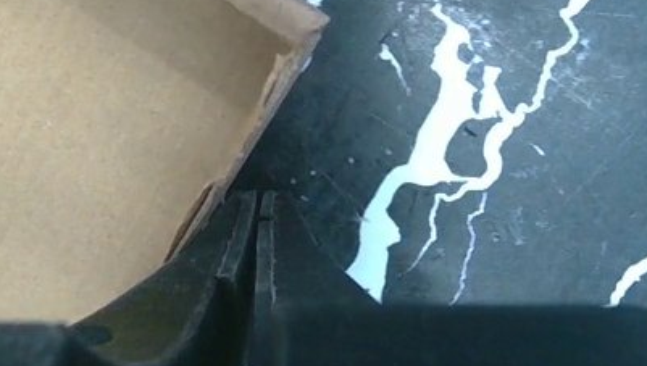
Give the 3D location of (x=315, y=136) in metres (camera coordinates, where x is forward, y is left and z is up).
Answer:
(0.150, 0.002, 0.010)

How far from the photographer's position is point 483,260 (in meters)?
0.157

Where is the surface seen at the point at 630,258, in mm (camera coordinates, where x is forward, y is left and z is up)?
(156, -66, -16)

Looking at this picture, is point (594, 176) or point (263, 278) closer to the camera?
point (263, 278)

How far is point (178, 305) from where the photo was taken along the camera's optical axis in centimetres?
8.4

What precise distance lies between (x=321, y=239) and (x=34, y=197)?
6.5 centimetres

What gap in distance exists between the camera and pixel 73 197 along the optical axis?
0.510ft

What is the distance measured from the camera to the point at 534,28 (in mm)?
144

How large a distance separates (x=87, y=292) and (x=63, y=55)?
2.16 inches

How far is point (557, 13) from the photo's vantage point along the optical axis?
0.143 meters

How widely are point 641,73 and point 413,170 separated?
5.1 centimetres

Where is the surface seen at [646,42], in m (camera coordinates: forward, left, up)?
(0.144, -0.066, 0.029)

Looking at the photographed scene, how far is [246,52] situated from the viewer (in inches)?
5.80

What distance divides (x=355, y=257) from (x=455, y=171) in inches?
1.13

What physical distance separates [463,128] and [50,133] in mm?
90

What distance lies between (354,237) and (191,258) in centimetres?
5.9

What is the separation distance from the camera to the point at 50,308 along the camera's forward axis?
0.162 m

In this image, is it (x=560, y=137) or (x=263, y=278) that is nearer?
(x=263, y=278)

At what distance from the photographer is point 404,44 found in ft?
0.476

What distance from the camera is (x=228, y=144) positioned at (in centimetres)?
15.4
